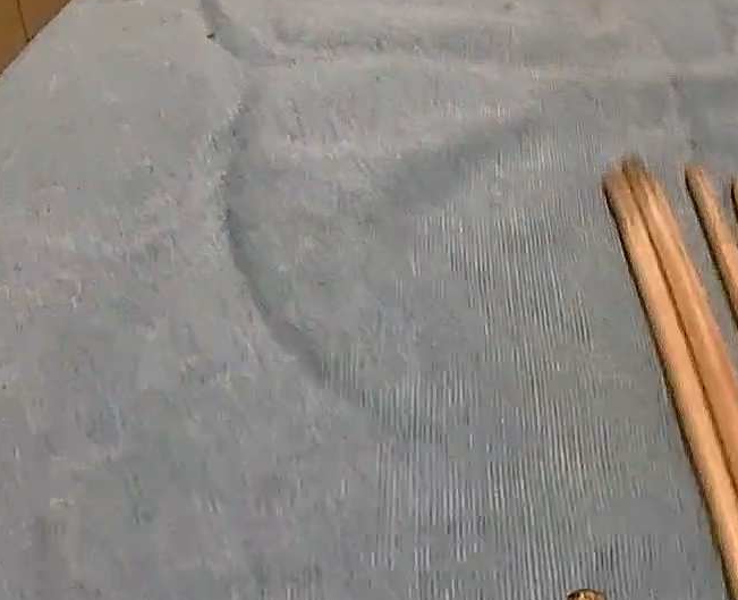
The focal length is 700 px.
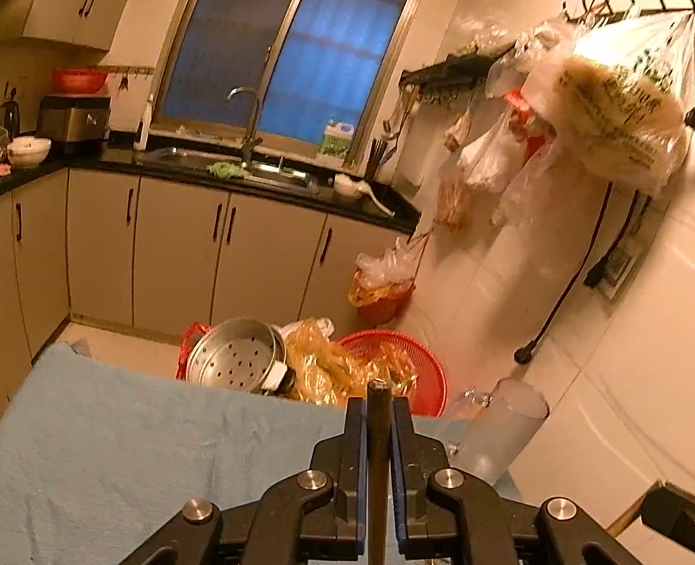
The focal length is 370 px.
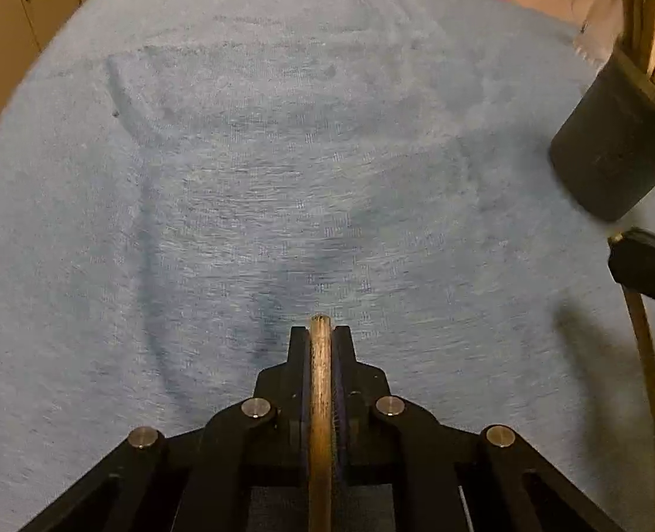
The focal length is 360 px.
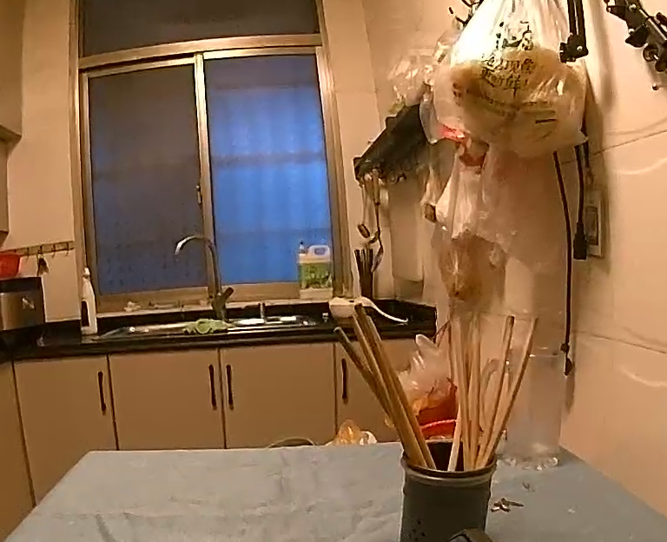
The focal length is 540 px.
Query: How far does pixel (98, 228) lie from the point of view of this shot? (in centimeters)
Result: 222 cm.
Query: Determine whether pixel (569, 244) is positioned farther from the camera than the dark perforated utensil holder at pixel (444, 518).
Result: Yes.
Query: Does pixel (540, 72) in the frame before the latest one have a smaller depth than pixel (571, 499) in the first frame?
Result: No.
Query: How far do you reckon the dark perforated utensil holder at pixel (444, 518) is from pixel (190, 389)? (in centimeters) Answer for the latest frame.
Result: 136 cm.
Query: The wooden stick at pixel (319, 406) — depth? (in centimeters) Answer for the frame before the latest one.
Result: 9 cm.
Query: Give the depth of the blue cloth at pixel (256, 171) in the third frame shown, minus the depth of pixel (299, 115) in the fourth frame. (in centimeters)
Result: -220 cm.
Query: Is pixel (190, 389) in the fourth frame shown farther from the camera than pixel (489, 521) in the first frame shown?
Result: Yes.
